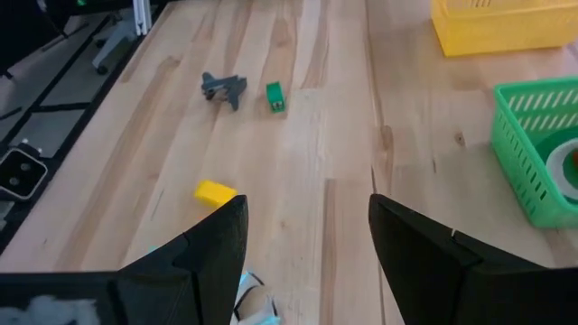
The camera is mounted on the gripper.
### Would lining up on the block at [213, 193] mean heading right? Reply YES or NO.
NO

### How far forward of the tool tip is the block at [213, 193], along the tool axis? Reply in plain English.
The along-axis distance from the fingertips to the block at [213, 193] works out to 14.5 cm.

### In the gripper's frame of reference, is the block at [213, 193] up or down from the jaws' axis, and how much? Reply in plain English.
The TCP, moving up or down in the end effector's frame to center on the block at [213, 193], needs to go 6.6 cm down.

